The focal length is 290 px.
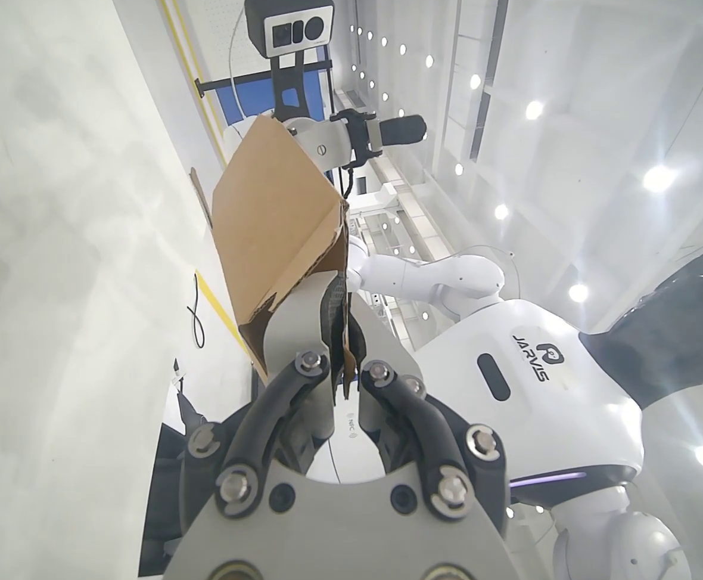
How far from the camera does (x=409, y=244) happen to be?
6.331m

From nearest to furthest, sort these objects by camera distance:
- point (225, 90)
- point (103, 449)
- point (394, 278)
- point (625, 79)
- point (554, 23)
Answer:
point (103, 449)
point (394, 278)
point (225, 90)
point (625, 79)
point (554, 23)

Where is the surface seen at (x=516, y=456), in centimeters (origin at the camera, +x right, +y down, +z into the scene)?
(20.5, 20.5, 34.1)

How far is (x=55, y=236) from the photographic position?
0.788ft

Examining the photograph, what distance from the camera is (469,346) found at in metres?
0.437

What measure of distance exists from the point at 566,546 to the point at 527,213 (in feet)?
16.470

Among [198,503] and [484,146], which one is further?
[484,146]

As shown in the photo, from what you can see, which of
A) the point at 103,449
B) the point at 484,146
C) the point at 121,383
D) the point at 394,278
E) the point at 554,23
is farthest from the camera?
the point at 484,146

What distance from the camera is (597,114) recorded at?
127.95 inches

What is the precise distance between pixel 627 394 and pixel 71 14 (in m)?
0.857

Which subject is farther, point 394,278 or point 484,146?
point 484,146

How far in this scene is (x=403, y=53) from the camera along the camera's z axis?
18.755 ft

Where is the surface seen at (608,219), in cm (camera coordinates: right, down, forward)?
(326.5, -89.5, 352.8)

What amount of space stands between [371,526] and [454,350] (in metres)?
0.433

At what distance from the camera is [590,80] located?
3192 mm

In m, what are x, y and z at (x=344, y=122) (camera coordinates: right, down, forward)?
(-0.006, -0.147, 0.250)

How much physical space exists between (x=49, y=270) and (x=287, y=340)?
278 millimetres

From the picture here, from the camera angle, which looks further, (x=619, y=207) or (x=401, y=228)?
(x=401, y=228)

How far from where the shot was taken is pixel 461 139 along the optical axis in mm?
5272

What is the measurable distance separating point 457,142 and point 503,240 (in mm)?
2062

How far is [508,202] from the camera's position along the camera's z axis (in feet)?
15.691

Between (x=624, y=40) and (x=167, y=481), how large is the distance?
499.6 centimetres

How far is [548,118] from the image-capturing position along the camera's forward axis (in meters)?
3.796
